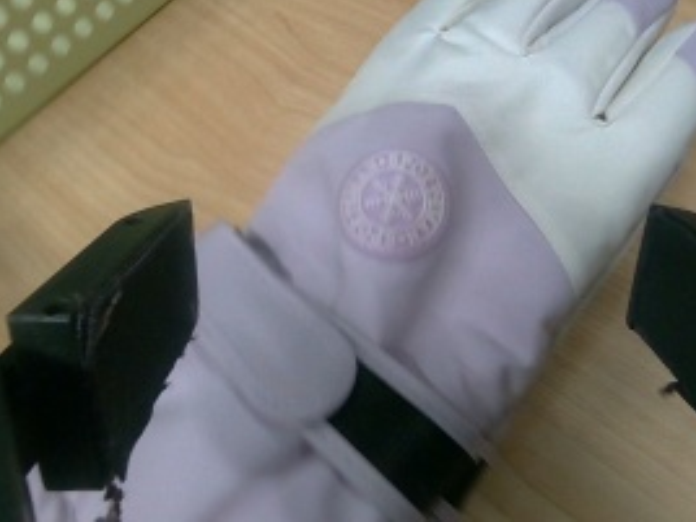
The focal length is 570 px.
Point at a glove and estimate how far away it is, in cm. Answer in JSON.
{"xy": [466, 188], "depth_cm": 14.8}
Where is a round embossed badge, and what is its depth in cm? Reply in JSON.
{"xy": [393, 209], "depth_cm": 14.3}
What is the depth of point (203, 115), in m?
0.282
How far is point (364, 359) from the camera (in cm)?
13.0
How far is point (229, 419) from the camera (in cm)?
13.0
